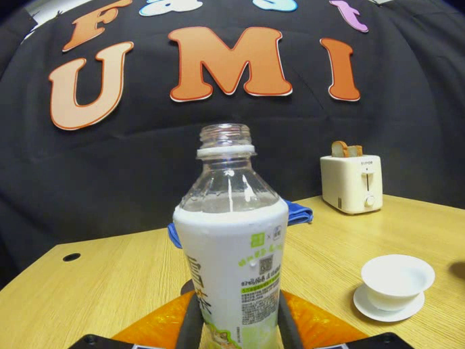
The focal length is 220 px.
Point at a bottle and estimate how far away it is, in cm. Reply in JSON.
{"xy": [230, 217], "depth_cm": 8.9}
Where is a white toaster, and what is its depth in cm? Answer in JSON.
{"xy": [350, 173], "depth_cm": 52.2}
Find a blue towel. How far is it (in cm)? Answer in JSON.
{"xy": [299, 212], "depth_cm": 57.2}
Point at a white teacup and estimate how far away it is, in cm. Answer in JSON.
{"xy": [398, 276], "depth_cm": 18.9}
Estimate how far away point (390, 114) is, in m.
0.785
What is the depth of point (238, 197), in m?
0.094
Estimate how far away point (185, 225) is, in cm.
9.5
